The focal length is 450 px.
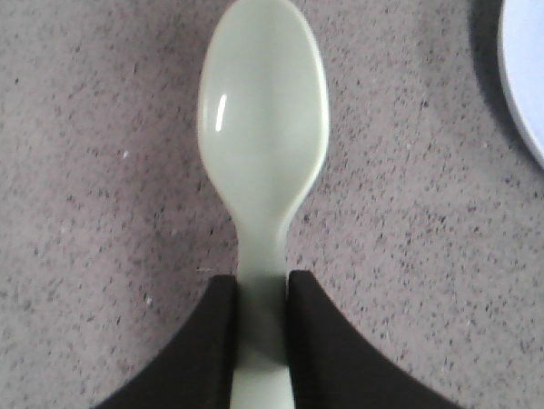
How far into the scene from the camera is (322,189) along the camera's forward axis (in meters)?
0.27

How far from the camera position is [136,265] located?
0.836 feet

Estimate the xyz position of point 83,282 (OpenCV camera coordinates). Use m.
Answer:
(-0.106, 0.044, 0.254)

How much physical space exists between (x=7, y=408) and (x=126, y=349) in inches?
2.73

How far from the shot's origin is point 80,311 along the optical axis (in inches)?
9.96

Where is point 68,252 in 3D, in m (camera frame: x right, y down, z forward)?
(-0.115, 0.027, 0.255)

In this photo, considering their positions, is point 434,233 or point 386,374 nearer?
point 386,374

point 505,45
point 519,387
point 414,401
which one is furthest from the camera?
point 505,45

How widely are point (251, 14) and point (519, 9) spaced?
0.21 m

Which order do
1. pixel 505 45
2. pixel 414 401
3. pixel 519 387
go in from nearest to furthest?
pixel 414 401 → pixel 519 387 → pixel 505 45

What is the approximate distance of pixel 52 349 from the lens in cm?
25.0

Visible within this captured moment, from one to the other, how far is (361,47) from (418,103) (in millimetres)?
49

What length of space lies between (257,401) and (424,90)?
22.8cm

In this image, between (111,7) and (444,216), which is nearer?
(444,216)

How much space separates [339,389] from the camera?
2.75 inches

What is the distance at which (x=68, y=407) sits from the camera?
0.809ft

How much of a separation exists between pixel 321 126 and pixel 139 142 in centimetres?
15.9

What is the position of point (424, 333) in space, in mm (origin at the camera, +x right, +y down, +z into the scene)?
(77, 65, 233)

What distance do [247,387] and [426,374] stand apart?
0.497 ft

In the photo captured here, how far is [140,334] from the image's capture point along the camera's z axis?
25.2cm

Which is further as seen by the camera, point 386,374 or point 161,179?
point 161,179

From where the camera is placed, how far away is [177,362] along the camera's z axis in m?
0.08

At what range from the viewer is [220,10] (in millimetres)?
278
